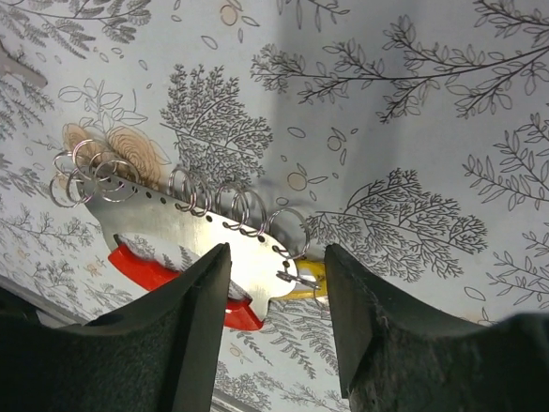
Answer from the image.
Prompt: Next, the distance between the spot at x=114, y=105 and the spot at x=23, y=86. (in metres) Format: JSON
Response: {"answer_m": 0.072}

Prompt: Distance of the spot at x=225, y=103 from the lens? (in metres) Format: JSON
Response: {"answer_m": 0.161}

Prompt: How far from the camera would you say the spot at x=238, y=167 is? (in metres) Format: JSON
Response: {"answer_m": 0.173}

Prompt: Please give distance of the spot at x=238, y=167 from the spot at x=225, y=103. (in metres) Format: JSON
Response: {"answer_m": 0.030}

